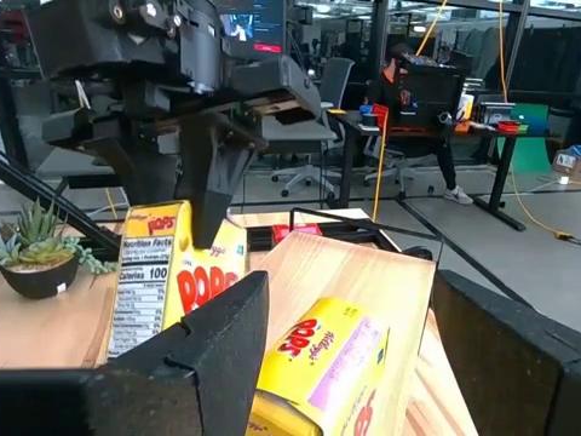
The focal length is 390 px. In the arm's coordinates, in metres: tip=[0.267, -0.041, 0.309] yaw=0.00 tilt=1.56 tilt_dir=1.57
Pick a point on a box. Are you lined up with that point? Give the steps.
Box: at (323, 363)
Where the gripper would land, going straight down: (338, 427)
Error right in the image ≈ -0.005 m
Error up in the image ≈ 0.025 m
Image right, in the arm's axes = (cos(yaw), sin(yaw)) = (cos(0.00), sin(0.00)) = (1.000, 0.000)
Image up, in the arm's axes = (-sin(yaw), cos(yaw)) = (0.000, 1.000)
Move = error right × image right + error up × image up = -0.005 × (1.000, 0.000) + 0.025 × (0.000, 1.000) = (-0.005, 0.025) m
Goal = tip + move = (0.267, -0.041) + (-0.005, 0.025) = (0.262, -0.016) m
Length of the move = √((-0.005)² + 0.025²) = 0.025 m
Lined up (within 0.02 m)? 0.025 ≥ 0.02, so no
